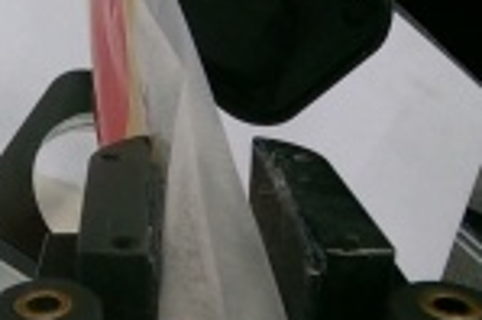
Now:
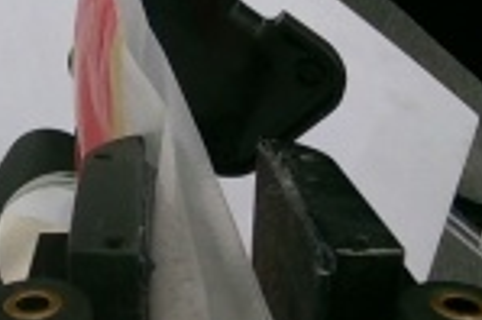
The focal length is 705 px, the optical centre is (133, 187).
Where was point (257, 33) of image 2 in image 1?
out of view
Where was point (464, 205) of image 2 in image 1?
[472, 216]
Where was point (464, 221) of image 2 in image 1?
[469, 231]
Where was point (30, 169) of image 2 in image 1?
[67, 108]
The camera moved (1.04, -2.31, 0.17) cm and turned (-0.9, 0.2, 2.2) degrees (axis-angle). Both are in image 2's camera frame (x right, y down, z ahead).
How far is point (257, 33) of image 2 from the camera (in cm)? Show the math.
Match in image 1: out of view, so can't triangulate
Estimated depth ≈ 19.1 cm
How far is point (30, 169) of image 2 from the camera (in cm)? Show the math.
Match in image 1: (67, 108)
Lens distortion: small
With the camera's turn undone = (67, 108) rotated by (0.9, -0.2, -2.2) degrees = (61, 99)
Parallax in y = 99 − 169 = -70 px
Pixels from centre = 99 − 187 = -88 px
Depth = (focal length × move down − pixels from centre × move ahead) / parallax = (705 × (-2.31) − (-88) × 0.17) / (-70) = (-1628.55 − (-14.96)) / (-70) = -1613.59 / (-70) = 23.1 cm
